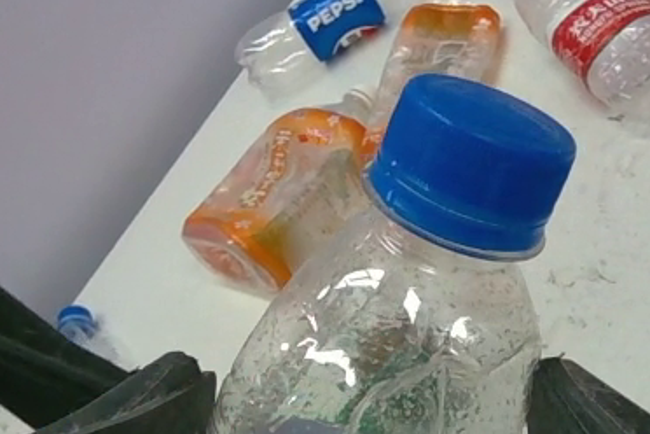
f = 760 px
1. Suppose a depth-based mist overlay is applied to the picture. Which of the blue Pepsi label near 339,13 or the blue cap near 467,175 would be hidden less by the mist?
the blue cap
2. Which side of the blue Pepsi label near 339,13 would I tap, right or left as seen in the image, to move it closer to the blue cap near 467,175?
left
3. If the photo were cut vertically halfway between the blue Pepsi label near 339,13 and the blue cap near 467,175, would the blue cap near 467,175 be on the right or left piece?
right
